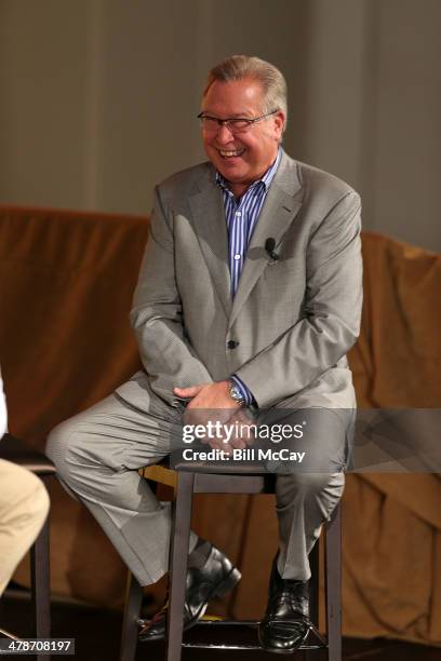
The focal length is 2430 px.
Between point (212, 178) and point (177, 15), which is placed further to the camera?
point (177, 15)

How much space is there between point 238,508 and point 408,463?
0.81 m

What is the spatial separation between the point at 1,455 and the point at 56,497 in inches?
91.3

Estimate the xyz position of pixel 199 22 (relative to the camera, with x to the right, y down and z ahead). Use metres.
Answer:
(-0.10, -1.50, 11.83)

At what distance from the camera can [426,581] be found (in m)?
7.30

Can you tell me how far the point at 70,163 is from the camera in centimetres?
1242

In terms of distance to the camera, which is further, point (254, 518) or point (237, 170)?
point (254, 518)

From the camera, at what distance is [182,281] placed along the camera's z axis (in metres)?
6.27

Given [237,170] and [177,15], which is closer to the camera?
[237,170]

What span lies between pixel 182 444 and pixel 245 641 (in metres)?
1.60

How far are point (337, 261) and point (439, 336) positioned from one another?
118 cm

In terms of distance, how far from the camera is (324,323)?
595cm

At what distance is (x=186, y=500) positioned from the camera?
5.68m

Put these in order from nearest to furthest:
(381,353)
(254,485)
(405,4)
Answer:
(254,485), (381,353), (405,4)

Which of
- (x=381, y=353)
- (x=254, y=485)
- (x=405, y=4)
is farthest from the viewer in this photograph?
(x=405, y=4)

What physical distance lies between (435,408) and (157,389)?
51.1 inches

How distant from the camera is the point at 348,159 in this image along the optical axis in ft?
36.8

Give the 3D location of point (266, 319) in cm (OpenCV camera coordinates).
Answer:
(12, -3, 608)

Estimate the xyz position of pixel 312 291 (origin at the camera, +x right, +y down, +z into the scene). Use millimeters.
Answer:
(231, -99, 6078)

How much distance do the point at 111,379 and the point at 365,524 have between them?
3.13 feet

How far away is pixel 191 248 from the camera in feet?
20.5

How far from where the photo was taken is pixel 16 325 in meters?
7.84

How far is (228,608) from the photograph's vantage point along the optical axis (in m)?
7.66
